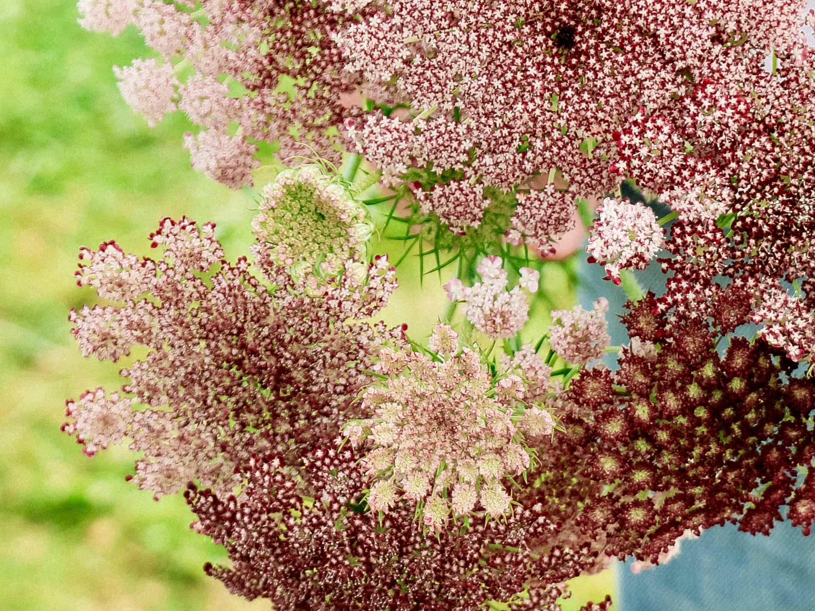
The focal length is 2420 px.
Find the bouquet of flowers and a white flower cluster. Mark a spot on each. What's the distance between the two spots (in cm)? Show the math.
Bouquet of flowers: pixel (529, 87), depth ≈ 72.2 cm
White flower cluster: pixel (450, 426), depth ≈ 70.6 cm
Difference in the image plane ≈ 10.2 cm
Depth difference = 72.2 − 70.6 = 1.6 cm
Total distance = √(difference in the image plane² + depth difference²) = √(10.2² + 1.6²) = 10.3 cm
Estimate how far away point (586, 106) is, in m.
0.721
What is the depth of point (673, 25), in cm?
71.9
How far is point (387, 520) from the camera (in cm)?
73.9
